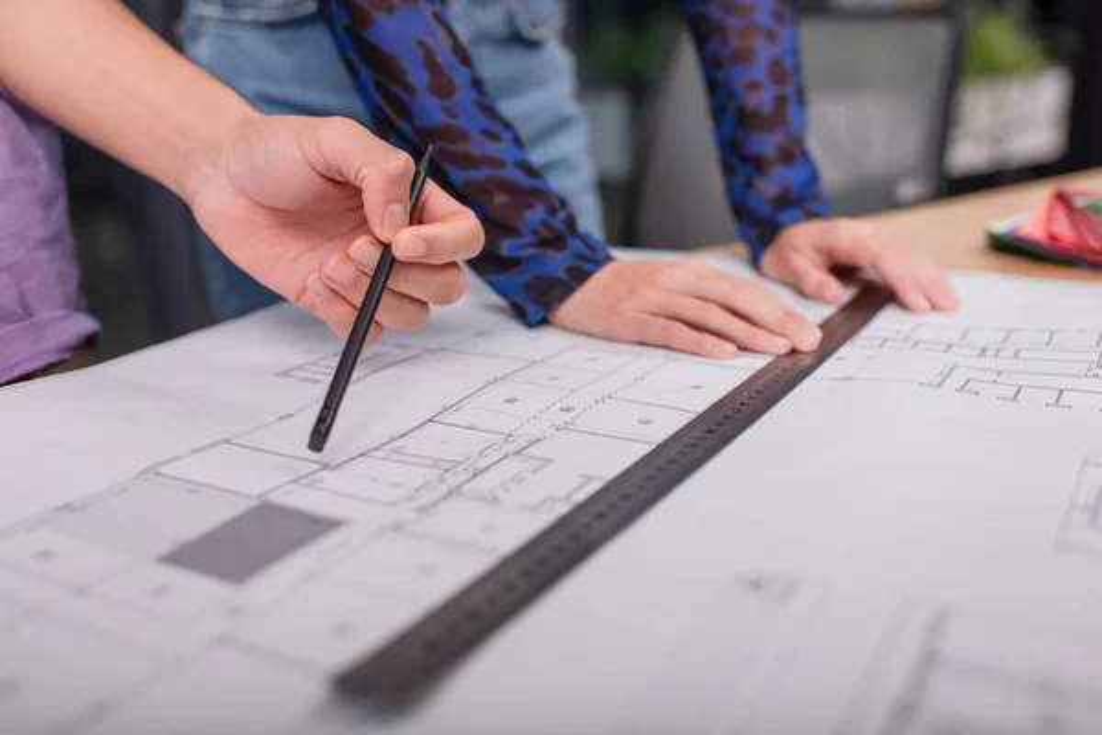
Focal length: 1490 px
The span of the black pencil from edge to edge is 0.6 cm.
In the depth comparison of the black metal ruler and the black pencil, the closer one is the black metal ruler.
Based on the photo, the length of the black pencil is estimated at 17.7 cm.
